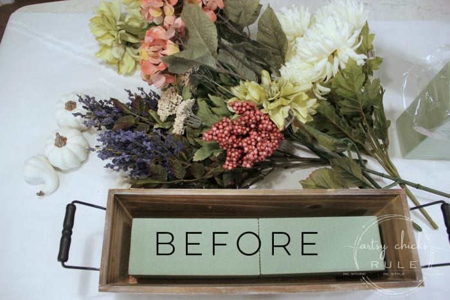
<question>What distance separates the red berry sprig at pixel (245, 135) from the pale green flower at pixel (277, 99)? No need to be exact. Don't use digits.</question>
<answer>Eighty-five millimetres.</answer>
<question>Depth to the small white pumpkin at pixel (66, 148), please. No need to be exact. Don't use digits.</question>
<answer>One thousand sixty-two millimetres.</answer>
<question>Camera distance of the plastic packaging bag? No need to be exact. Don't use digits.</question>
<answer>Nine hundred seventy-five millimetres.</answer>
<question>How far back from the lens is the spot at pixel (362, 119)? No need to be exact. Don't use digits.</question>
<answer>One thousand twenty-four millimetres.</answer>
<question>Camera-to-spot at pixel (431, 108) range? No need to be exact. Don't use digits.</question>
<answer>Nine hundred sixty-two millimetres.</answer>
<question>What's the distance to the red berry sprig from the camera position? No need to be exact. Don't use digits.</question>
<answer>Nine hundred twenty-three millimetres.</answer>
